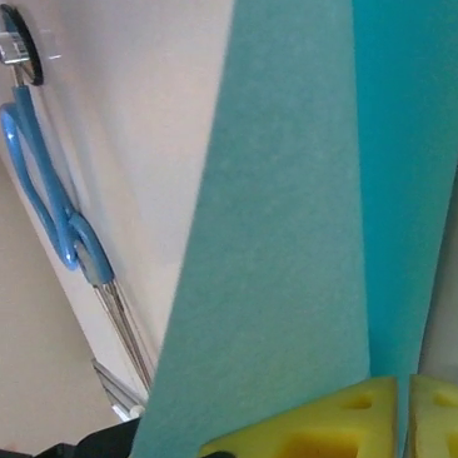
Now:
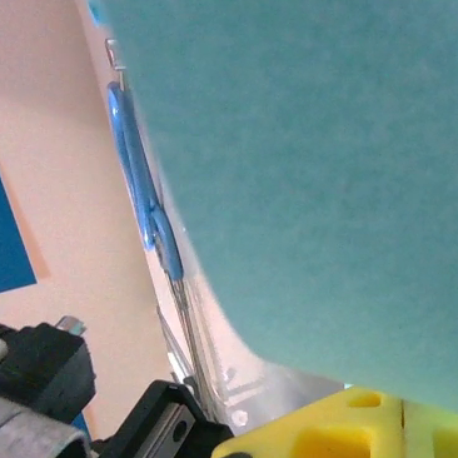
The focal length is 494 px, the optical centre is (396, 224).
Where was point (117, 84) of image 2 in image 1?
[12, 104]
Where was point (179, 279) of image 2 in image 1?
[110, 281]
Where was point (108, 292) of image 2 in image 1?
[33, 353]
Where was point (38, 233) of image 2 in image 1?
out of view
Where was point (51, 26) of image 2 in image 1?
out of view
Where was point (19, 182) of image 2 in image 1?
out of view
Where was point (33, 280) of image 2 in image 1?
out of view
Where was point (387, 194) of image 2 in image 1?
out of view
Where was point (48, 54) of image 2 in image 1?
out of view
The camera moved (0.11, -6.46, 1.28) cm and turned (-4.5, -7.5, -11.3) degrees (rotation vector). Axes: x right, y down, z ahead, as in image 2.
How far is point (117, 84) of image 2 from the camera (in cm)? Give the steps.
Match in image 1: (12, 104)
Lens distortion: too large to triangulate
Depth by eye ≈ 38.7 cm
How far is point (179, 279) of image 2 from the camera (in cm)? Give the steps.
Match in image 1: (110, 281)
Lens distortion: small
With the camera's turn undone = (110, 281) rotated by (4.5, 7.5, 11.3) degrees = (189, 193)
Parallax in y = 193 - 279 = -86 px
Pixels from centre = 193 - 224 = -31 px
Depth = (focal length * move down - pixels from centre * move ahead) / parallax = (494 * (-6.46) - (-31) * 1.28) / (-86) = (-3191.24 - (-39.68)) / (-86) = -3151.56 / (-86) = 36.6 cm
